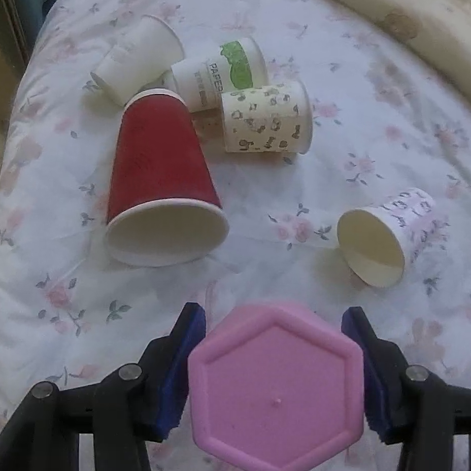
Tell me the distance between the camera and the white cup at (136,60). [millimetres] Leave out the unit.
242

Please work out how wide the small patterned cup at (388,238) is. [millimetres] Leave out the unit.
54

Which of the small patterned cup at (388,238) and the green-labelled cup at (220,73) is at the greater distance from the camera?
green-labelled cup

What distance separates the floral bedsheet at (372,136) from the camera in millimetres? Leave out the unit.
332

Which would the camera see as farther away: the spotted cup at (266,124) or the pink hexagonal cup at (277,393)?
spotted cup

Along the viewing direction, how far away is the big red cup at (159,192) in millimetres? Leave out the unit.
170

